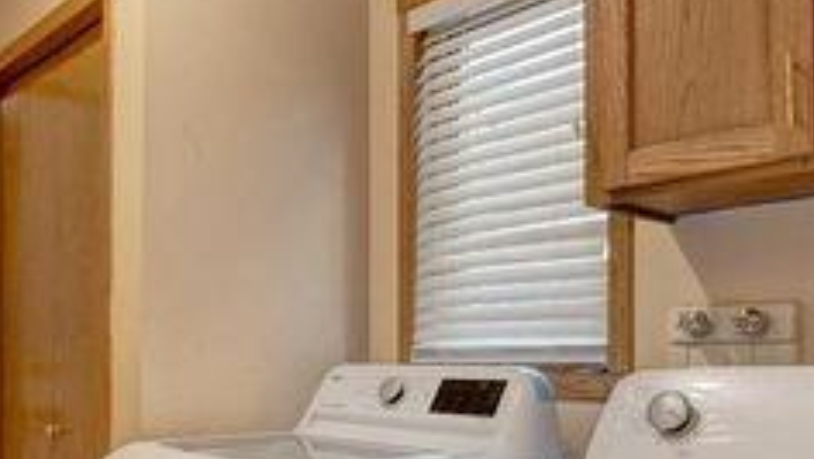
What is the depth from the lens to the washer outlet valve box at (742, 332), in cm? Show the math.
Edge pixels: (669, 335), (801, 331)
Physical size across the line of sight ≈ 23.5 cm
Size in pixels = √((801 - 669)² + (335 - 331)²) = 132 px
Focal length ≈ 830 px
Distance = focal length · physical size / size in pixels = 830 · 23.5 / 132 = 147.8 cm
